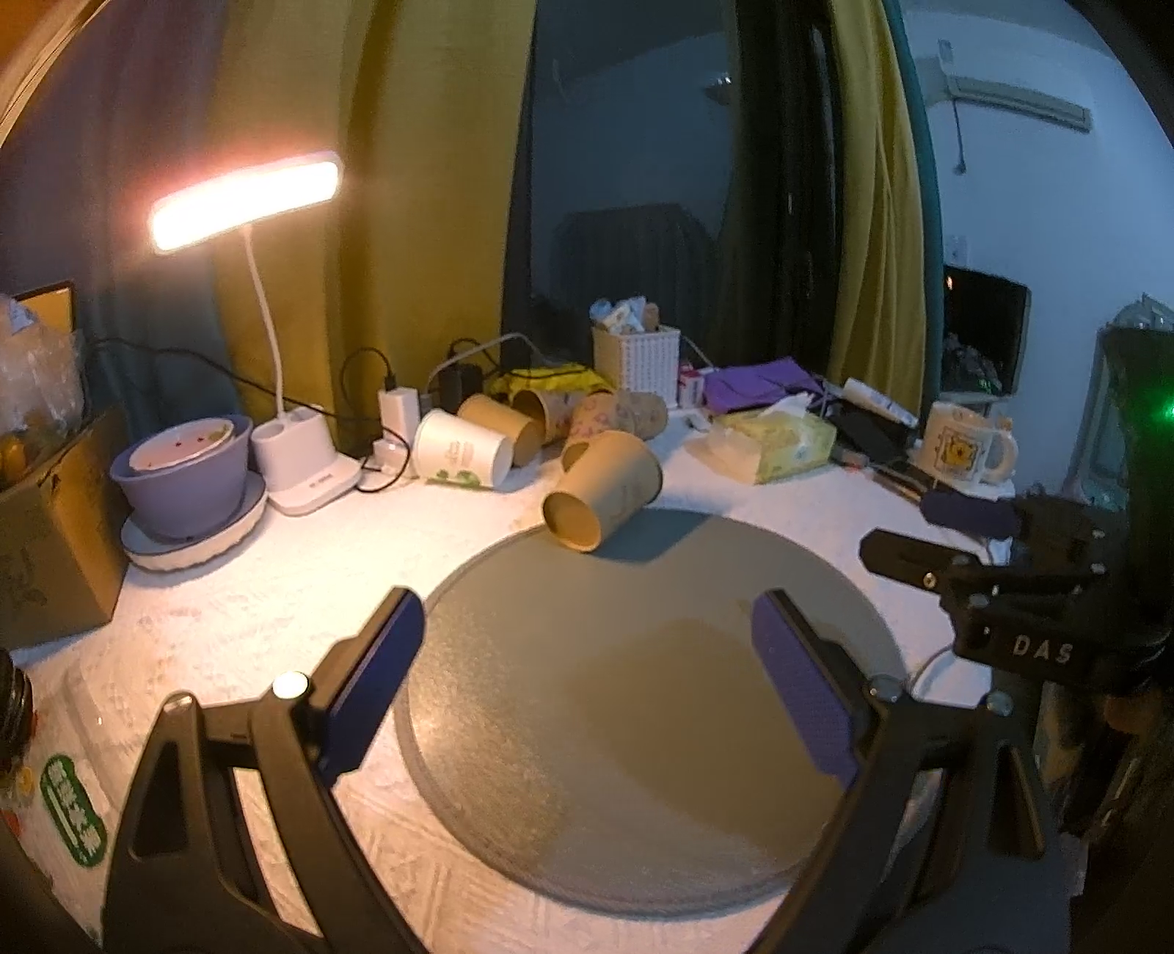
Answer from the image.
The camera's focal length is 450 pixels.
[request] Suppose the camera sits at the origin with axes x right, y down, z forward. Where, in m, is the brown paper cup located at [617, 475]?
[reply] (0.025, 0.000, 0.330)
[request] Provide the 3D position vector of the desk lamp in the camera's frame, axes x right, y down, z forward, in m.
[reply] (-0.287, -0.003, 0.399)
